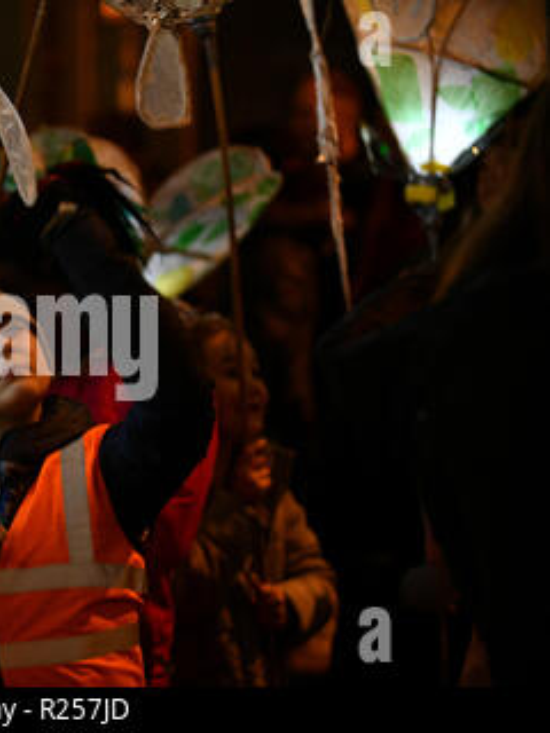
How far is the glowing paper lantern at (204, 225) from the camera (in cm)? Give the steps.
Endpoints: (266, 155), (146, 275)
Real size ≈ 36.3 cm
Apparent size = √((266 − 146)² + (275 − 155)²) = 170 px
Focal length ≈ 3120 px
Depth = focal length × real size ÷ apparent size = 3120 × 36.3 ÷ 170 = 666.2 cm
